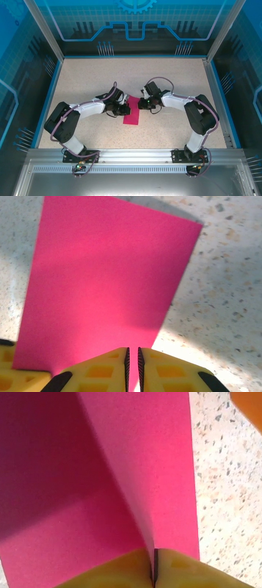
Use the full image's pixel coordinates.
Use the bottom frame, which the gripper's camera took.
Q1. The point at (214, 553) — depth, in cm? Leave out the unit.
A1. 18.0

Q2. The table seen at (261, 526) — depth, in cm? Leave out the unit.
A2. 20.0

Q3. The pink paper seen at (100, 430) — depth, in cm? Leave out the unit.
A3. 11.6

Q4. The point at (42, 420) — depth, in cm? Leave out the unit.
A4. 10.4

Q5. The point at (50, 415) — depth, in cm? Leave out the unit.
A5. 10.5

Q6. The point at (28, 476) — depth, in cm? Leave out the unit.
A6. 10.7

